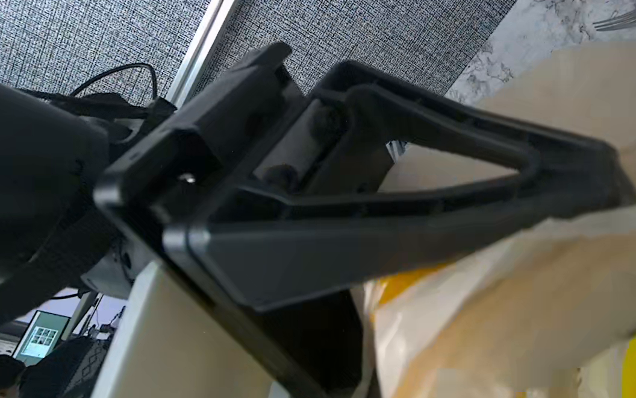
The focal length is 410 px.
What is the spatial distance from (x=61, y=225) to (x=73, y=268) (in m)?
0.014

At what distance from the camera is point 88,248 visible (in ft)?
0.519

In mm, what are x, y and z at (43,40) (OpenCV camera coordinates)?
(-446, -253, 757)

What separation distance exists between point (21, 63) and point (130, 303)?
2.735 feet

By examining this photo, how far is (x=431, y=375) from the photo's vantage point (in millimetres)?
76

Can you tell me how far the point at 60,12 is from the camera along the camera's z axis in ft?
2.380

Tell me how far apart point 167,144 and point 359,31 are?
26.56 inches

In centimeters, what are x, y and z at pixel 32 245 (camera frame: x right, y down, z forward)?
(-8.4, 1.1, 14.8)

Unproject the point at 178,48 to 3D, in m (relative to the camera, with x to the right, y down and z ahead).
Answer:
(-0.237, -0.251, 0.752)

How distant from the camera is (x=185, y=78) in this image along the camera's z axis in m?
0.769

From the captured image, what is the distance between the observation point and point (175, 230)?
0.337 ft

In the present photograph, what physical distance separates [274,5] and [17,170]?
634 millimetres

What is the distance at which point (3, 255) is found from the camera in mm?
143

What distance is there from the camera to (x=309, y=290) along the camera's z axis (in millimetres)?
98

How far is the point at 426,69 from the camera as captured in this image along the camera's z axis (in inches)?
29.69

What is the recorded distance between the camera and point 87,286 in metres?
0.182
